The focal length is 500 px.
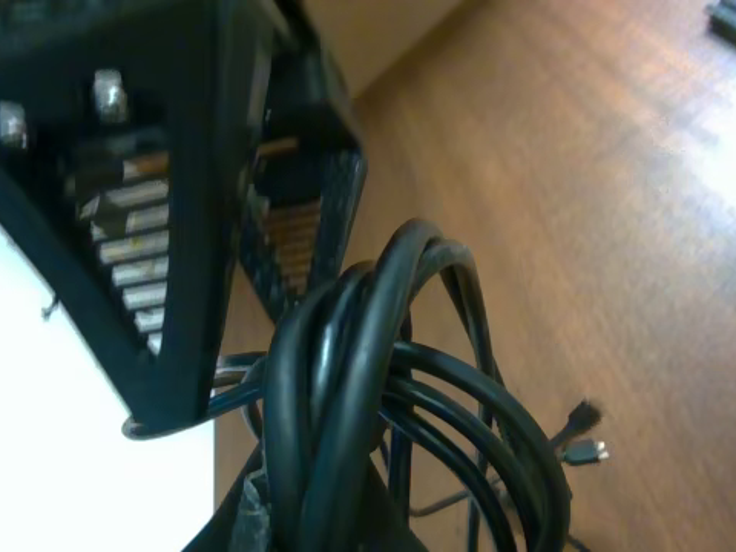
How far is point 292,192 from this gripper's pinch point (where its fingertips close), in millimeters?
117

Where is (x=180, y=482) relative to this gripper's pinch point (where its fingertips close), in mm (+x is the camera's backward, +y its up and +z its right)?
(-527, -233, -233)

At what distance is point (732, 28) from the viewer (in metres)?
0.48

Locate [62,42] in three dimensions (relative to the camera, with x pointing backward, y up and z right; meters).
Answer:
(-0.075, 0.038, -0.049)

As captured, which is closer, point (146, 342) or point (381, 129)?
point (146, 342)

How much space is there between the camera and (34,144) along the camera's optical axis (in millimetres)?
88

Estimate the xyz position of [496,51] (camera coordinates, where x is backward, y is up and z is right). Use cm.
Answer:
(-68.7, 30.3, 17.1)

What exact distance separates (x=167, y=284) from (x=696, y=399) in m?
0.41

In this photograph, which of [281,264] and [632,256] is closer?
[281,264]

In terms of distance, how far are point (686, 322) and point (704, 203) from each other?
10.7cm

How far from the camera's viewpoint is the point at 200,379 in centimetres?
9.0

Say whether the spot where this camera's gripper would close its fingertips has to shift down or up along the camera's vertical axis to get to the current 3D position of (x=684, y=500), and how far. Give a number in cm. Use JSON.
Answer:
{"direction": "down", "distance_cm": 11.8}

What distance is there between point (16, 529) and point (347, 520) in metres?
0.56

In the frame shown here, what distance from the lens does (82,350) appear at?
0.61 metres

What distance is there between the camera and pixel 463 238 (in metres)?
0.58

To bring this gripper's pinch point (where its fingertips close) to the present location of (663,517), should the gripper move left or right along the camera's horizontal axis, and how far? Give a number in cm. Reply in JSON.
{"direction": "right", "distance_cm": 21.1}

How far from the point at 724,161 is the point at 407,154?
369 mm

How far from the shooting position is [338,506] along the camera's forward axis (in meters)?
0.07

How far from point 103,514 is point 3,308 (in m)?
0.27

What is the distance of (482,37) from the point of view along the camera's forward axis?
718 mm

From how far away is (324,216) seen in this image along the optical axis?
189mm

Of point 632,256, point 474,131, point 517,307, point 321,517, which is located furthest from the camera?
point 474,131

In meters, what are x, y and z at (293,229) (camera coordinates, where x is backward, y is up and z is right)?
(-0.190, 0.018, -0.029)

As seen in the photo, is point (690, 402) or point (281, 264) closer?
point (281, 264)

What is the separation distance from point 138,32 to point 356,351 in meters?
0.06

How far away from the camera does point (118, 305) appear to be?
9.1cm

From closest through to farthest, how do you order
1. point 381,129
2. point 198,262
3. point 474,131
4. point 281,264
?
point 198,262, point 281,264, point 474,131, point 381,129
